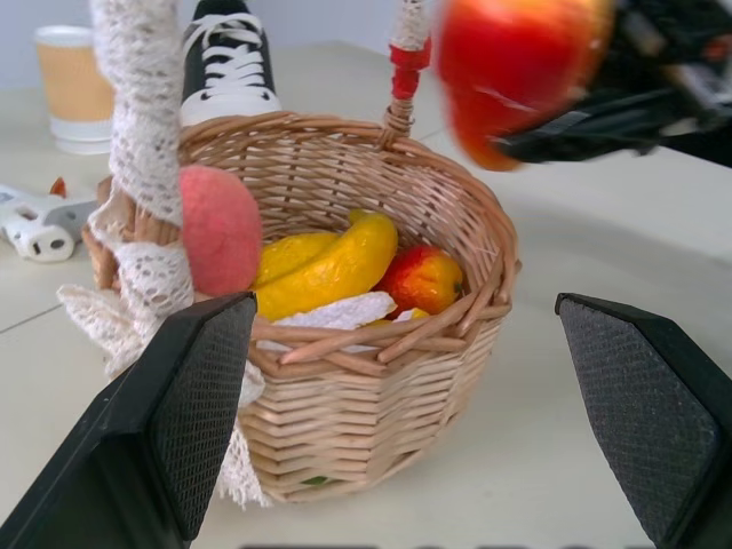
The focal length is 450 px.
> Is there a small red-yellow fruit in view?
yep
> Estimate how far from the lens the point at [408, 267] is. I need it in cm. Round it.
26
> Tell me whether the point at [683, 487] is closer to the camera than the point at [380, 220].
yep
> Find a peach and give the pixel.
[220, 227]
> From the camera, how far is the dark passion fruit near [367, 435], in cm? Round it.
not in this picture
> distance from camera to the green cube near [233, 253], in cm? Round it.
not in the image
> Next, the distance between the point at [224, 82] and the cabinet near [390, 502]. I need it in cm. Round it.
not in view
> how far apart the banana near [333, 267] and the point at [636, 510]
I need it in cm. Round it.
18
